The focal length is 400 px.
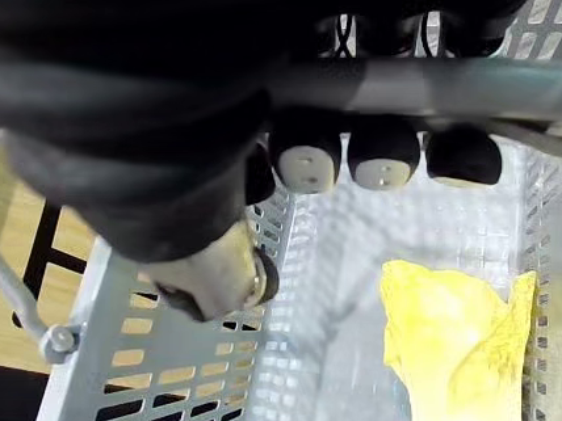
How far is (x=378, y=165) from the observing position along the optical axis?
9.3 centimetres

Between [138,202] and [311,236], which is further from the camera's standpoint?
[311,236]

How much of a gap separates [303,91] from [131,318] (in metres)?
0.19

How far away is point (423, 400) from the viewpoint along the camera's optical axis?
0.860 ft

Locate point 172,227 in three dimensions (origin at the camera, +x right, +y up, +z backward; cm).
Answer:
(-1.8, -0.3, -7.0)

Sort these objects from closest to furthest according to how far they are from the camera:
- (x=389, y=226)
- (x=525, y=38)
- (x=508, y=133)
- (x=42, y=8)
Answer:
1. (x=42, y=8)
2. (x=508, y=133)
3. (x=525, y=38)
4. (x=389, y=226)

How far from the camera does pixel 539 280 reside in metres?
0.24

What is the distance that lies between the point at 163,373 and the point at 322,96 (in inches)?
8.68

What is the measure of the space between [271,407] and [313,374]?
4.5 centimetres

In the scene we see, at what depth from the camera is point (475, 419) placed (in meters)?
0.24

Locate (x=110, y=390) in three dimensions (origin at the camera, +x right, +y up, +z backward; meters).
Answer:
(-0.090, -0.096, -0.221)

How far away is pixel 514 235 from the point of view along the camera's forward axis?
292 mm

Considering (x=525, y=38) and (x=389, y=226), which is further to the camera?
(x=389, y=226)

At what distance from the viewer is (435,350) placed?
0.865 feet

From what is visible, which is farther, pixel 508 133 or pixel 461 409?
pixel 461 409

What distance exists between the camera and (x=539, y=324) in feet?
0.77

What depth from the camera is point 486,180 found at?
91 millimetres

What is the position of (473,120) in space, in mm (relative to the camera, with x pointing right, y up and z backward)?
(39, 18, -78)

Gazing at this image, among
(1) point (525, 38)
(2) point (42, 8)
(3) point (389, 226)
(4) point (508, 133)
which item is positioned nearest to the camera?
(2) point (42, 8)

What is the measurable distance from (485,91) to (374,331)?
0.28 metres

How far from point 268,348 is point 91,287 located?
0.606 feet

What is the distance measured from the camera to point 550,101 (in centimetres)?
6.8

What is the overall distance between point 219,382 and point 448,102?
28.2 cm
